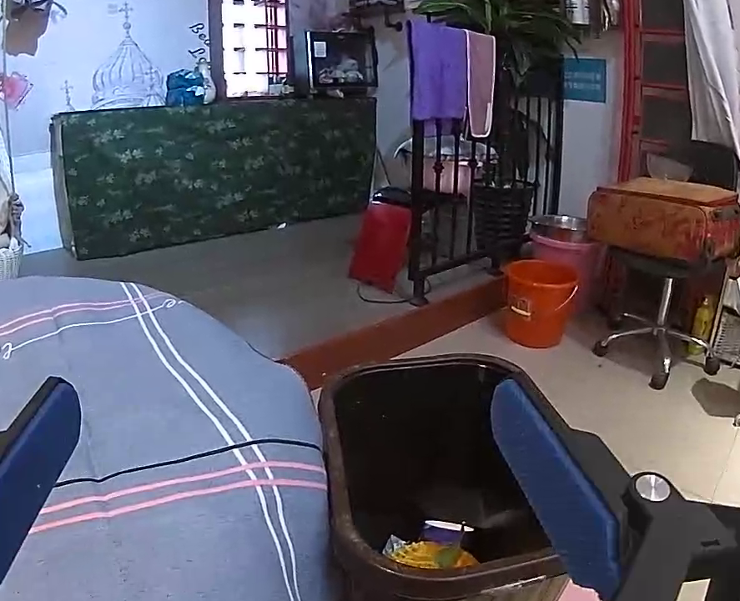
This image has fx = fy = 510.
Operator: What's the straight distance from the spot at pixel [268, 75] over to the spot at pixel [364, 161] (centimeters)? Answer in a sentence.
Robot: The estimated distance from the spot at pixel [364, 161] to the spot at pixel [268, 75] is 80.1 cm.
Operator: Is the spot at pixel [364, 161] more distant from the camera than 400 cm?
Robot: Nope
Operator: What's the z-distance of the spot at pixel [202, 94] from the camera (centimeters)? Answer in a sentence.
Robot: The distance between the lens and the spot at pixel [202, 94] is 254.8 cm.
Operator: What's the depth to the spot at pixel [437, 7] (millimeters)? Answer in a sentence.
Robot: The spot at pixel [437, 7] is at a depth of 2044 mm.
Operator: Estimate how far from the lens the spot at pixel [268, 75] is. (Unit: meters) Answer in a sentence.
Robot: The range from the camera to the spot at pixel [268, 75] is 2.894 m.
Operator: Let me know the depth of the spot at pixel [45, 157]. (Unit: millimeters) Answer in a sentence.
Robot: The spot at pixel [45, 157] has a depth from the camera of 2248 mm.
